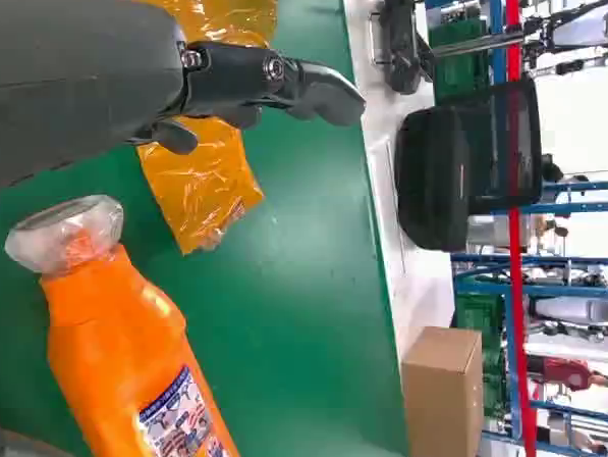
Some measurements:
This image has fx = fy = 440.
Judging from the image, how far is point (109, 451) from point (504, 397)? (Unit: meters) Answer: 2.728 meters.
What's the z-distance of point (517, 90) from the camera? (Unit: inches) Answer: 56.7 inches.
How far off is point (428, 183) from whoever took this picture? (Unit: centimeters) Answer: 81.7 centimeters.
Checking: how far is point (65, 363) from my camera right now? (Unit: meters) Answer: 0.223 meters.
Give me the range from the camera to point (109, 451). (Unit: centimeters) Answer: 23.2 centimeters.
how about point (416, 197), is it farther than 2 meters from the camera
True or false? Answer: False.
